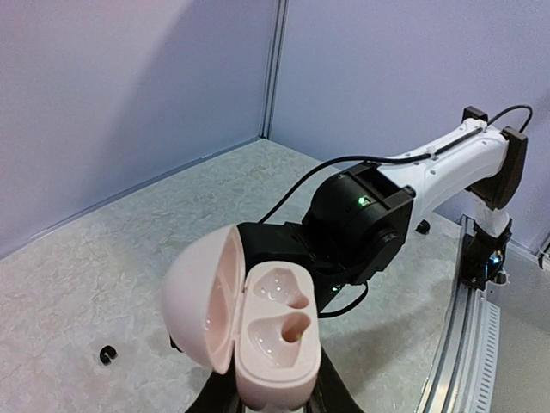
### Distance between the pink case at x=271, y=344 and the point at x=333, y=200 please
0.19 meters

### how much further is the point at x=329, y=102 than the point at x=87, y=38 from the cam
0.46 meters

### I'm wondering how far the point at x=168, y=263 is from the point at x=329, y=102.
0.68 meters

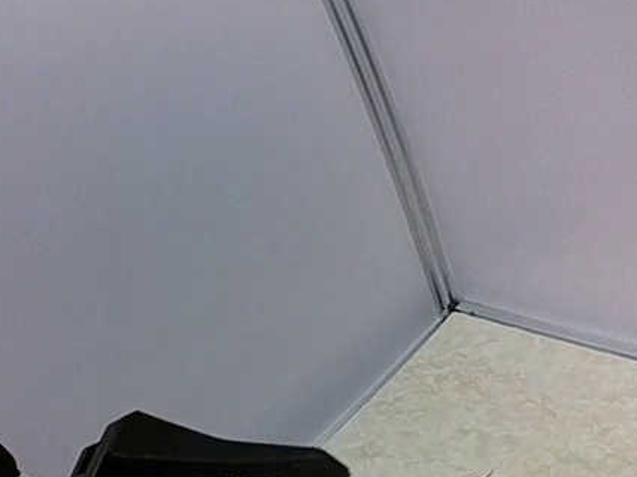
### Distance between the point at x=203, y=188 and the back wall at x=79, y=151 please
0.16 meters

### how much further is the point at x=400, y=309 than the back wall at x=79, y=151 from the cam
0.33 meters

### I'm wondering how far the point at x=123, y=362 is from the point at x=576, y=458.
0.54 meters

